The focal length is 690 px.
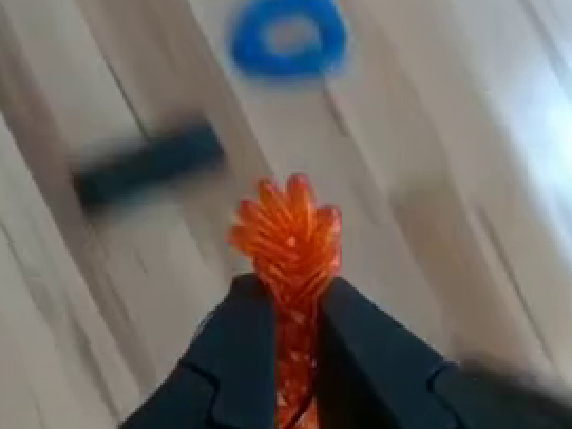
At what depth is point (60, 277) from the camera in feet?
0.763

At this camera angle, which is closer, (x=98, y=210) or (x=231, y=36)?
(x=98, y=210)

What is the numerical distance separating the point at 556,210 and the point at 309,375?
288mm

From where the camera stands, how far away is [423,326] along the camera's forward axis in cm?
30.1

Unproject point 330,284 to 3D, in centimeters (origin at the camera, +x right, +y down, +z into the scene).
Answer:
(0.6, 1.0, 10.1)

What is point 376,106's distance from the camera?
1.010ft

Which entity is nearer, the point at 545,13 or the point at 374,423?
the point at 374,423

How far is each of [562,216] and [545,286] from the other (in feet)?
0.125

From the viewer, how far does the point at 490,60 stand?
0.346 m

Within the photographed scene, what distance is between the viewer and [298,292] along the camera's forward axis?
0.098 m

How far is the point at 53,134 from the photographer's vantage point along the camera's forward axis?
0.238 meters

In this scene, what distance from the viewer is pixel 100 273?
239mm

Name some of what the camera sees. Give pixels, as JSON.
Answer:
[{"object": "blue band", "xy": [288, 30]}, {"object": "orange-red coiled band", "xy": [286, 235]}]

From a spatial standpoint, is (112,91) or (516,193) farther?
(516,193)

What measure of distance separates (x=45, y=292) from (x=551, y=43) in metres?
0.287

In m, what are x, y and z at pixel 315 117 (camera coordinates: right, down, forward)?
(0.012, -0.042, 0.292)

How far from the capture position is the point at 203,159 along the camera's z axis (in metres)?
0.250

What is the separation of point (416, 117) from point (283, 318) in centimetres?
24.0
